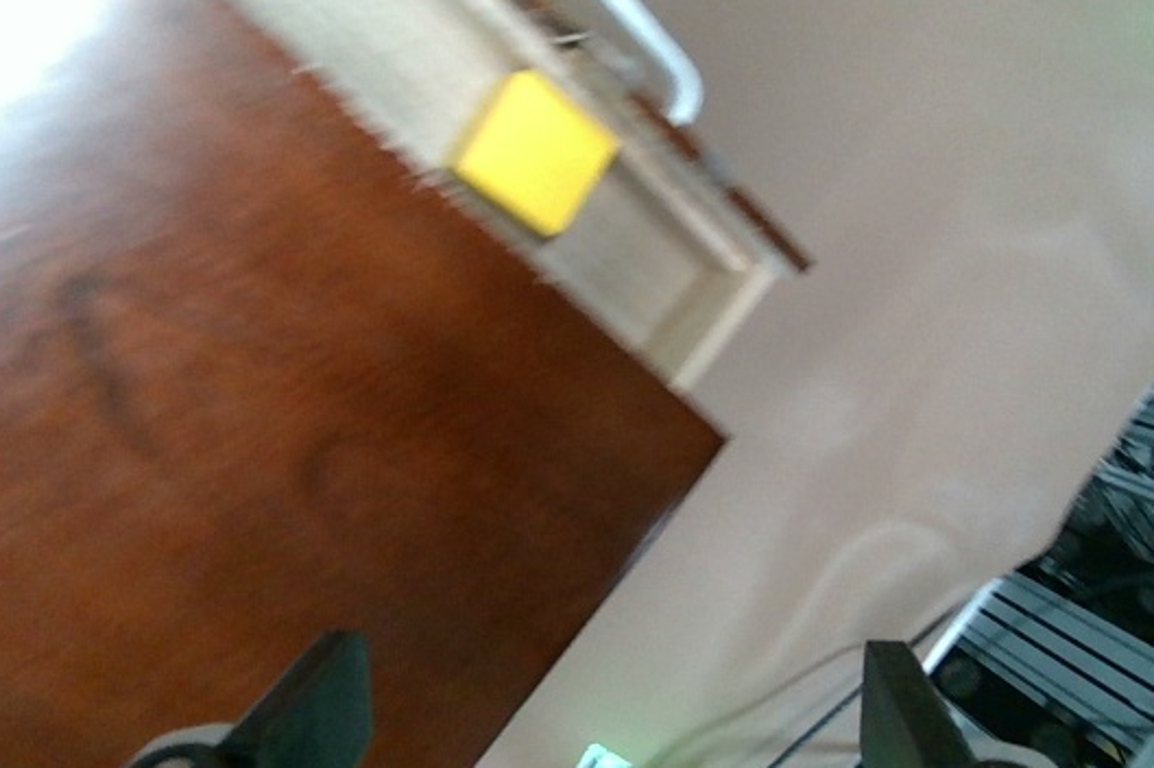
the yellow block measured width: 5.5 cm
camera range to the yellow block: 36.4 cm
